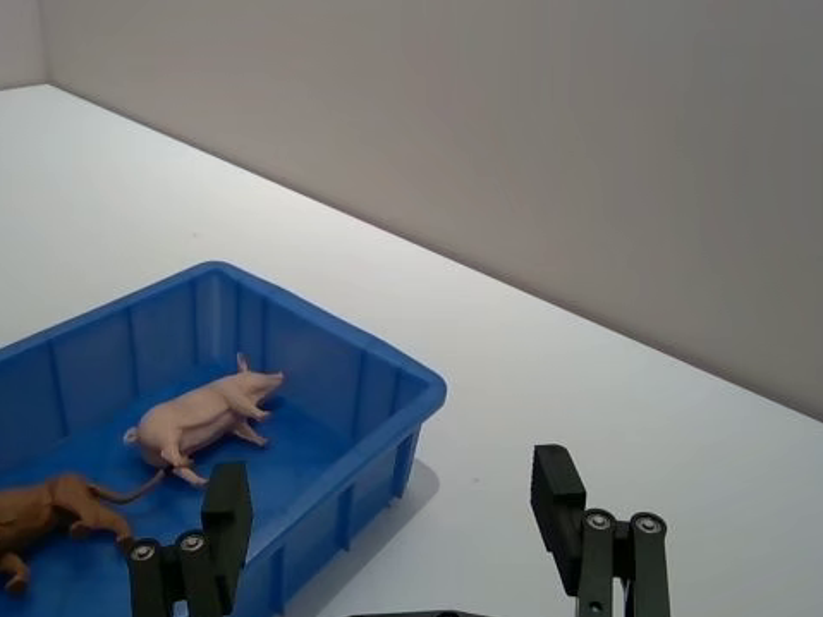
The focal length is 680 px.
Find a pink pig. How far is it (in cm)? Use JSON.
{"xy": [193, 420], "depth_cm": 36.2}
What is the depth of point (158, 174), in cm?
68.4
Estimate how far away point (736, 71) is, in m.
0.43
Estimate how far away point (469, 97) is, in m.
0.54
